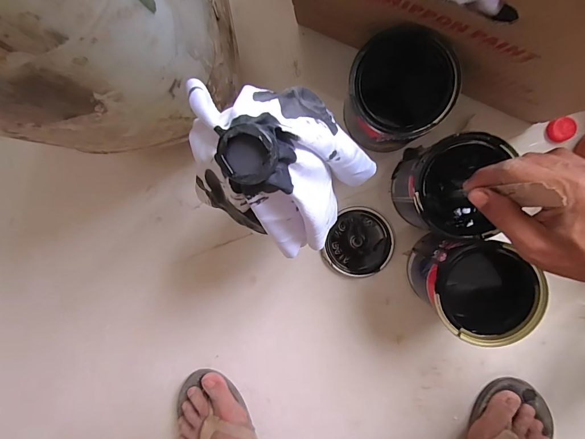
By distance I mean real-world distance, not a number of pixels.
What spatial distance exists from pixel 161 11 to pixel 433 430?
585 millimetres

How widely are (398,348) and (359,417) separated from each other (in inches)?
4.62

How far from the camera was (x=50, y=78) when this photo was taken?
0.670ft

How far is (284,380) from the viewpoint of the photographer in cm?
50.7

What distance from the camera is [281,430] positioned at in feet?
1.664

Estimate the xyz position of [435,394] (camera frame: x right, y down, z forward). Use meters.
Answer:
(0.203, 0.249, 0.488)

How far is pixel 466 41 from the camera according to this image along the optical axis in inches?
12.92

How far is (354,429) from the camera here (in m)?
0.498

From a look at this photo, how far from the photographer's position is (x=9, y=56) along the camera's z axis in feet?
0.575

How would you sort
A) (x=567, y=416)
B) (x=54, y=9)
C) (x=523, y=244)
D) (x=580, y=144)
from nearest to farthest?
1. (x=54, y=9)
2. (x=523, y=244)
3. (x=580, y=144)
4. (x=567, y=416)

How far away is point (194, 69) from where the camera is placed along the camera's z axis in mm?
286

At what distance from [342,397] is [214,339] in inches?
8.17

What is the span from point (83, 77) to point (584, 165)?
34.6 centimetres

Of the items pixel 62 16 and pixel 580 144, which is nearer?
pixel 62 16

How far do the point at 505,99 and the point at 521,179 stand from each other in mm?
215

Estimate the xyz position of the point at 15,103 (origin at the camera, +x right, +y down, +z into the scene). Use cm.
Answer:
(-18.0, -7.5, 22.2)

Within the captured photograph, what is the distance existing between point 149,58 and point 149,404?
543mm

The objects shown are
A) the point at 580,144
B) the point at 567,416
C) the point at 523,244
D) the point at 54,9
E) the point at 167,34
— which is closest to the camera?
the point at 54,9

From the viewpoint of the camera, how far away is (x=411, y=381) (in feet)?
1.608

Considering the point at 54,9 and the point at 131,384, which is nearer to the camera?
the point at 54,9

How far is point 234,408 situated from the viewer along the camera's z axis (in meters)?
0.489

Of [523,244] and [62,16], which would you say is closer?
[62,16]

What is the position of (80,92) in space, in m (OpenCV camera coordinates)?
(-0.141, -0.084, 0.227)
